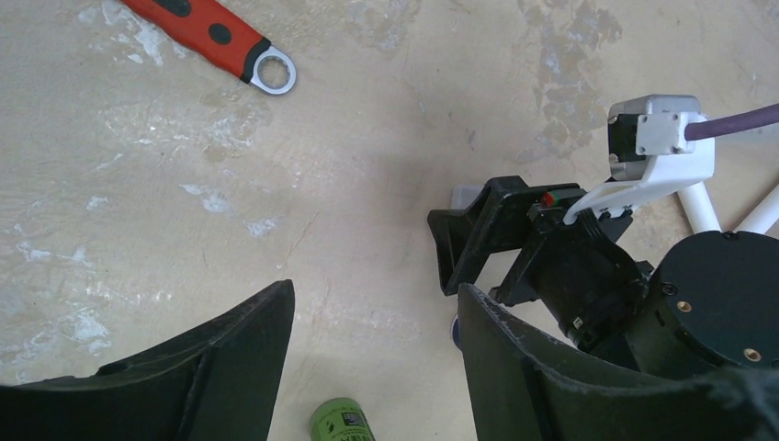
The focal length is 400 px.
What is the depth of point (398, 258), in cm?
34.8
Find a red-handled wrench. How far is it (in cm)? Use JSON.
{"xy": [216, 37], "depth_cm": 25.8}
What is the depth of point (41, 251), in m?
0.258
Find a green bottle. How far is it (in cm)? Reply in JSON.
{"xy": [342, 421], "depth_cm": 32.3}
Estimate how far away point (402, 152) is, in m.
0.332
